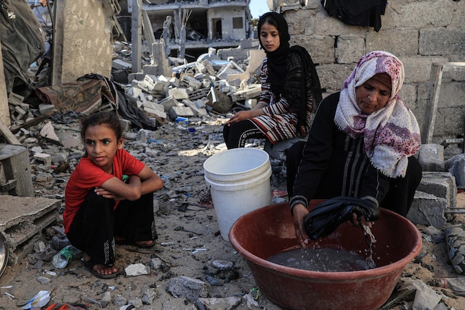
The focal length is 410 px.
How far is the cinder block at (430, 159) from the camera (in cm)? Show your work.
Edges: (431, 143), (430, 171)
True size ≈ 26.0 cm
Size in pixels = √((431 − 430)² + (171 − 143)²) = 28 px
Depth = focal length × true size ÷ size in pixels = 410 × 26.0 ÷ 28 = 380.7 cm
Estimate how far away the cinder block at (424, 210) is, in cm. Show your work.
Edges: (408, 211), (446, 221)
True size ≈ 30.2 cm
Size in pixels = √((446 − 408)² + (221 − 211)²) = 39 px
Depth = focal length × true size ÷ size in pixels = 410 × 30.2 ÷ 39 = 317.5 cm
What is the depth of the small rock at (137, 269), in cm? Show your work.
Edges: (124, 271), (149, 268)
True size ≈ 16.0 cm
Size in pixels = √((149 − 124)² + (271 − 268)²) = 25 px
Depth = focal length × true size ÷ size in pixels = 410 × 16.0 ÷ 25 = 262.4 cm
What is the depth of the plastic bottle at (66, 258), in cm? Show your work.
Edges: (73, 246), (54, 268)
True size ≈ 18.4 cm
Size in pixels = √((73 − 54)² + (268 − 246)²) = 29 px
Depth = focal length × true size ÷ size in pixels = 410 × 18.4 ÷ 29 = 260.1 cm
